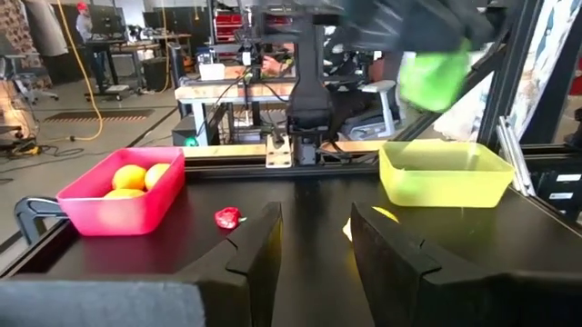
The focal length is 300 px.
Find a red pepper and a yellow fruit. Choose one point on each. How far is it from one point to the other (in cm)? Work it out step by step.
Red pepper: pixel (227, 217), depth ≈ 42.8 cm
Yellow fruit: pixel (130, 173), depth ≈ 49.7 cm
Offset in the image plane ≈ 19.1 cm
Depth offset = 49.7 - 42.8 = 6.9 cm
Straight-line distance = sqrt(offset in the image plane^2 + depth offset^2) = sqrt(19.1^2 + 6.9^2) = 20.3 cm
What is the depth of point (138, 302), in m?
0.035
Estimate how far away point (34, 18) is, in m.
3.918
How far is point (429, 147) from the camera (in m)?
0.559
